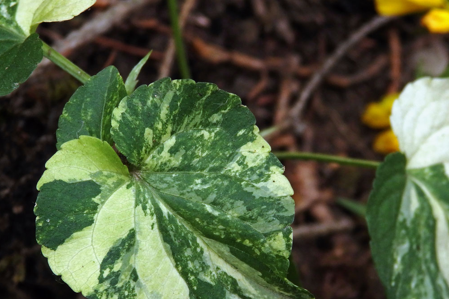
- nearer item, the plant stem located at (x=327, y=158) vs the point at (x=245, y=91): the plant stem located at (x=327, y=158)
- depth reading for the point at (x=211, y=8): 16.9 centimetres
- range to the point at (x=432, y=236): 11.7 centimetres
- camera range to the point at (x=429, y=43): 18.2 centimetres
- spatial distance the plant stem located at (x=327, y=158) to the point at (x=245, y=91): 5.4 centimetres
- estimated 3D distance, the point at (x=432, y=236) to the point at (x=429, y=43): 8.8 centimetres
